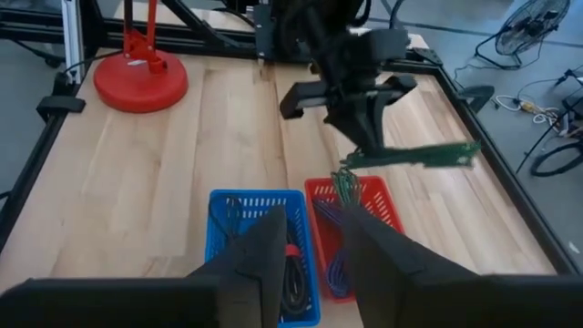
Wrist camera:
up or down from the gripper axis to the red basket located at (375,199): down
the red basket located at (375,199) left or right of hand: right
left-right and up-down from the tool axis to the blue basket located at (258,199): left 4.9 cm, then down 11.3 cm
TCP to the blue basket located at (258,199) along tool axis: 23.4 cm
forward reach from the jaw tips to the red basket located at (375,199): 27.2 cm
